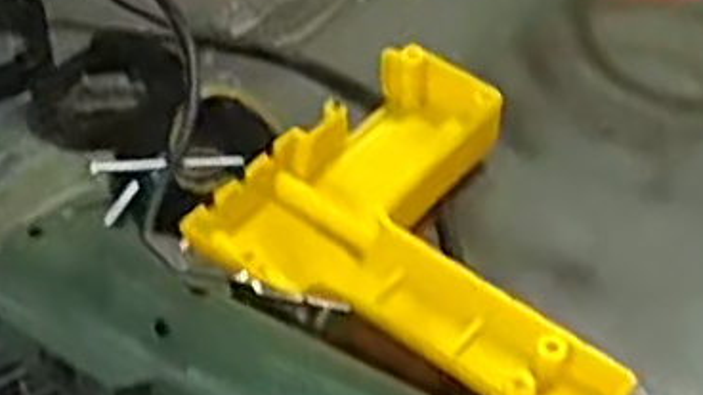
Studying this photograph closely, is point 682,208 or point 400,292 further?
point 682,208

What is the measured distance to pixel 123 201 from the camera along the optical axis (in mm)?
442

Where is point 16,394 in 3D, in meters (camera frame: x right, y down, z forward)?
(-0.105, 0.062, 0.385)

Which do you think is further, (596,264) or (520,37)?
(520,37)

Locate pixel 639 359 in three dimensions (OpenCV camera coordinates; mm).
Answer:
(94, 53, 398)

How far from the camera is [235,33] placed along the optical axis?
52.7cm

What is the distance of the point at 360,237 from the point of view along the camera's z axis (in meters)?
0.426

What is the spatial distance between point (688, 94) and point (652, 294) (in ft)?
0.371

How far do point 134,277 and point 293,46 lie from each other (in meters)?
0.180

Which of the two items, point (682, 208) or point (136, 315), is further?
point (682, 208)

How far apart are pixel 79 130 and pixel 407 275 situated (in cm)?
15.9

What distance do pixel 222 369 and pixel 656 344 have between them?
149mm

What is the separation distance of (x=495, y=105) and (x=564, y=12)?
11.0 centimetres

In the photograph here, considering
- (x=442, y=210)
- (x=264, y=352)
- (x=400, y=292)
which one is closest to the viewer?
(x=264, y=352)

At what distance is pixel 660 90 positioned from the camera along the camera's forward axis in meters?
0.496

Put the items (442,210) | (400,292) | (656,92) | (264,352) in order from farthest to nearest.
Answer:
(656,92)
(442,210)
(400,292)
(264,352)

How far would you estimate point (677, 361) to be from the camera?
39.8cm

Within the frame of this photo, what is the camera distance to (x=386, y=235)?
40.8 centimetres

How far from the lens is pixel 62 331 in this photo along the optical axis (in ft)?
1.166

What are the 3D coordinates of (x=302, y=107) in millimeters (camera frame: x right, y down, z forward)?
(-19, -36, 490)

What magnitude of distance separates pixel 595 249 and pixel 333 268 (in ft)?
0.309

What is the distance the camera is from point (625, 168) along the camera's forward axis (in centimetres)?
46.5

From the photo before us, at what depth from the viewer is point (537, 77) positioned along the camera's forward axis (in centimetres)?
50.2
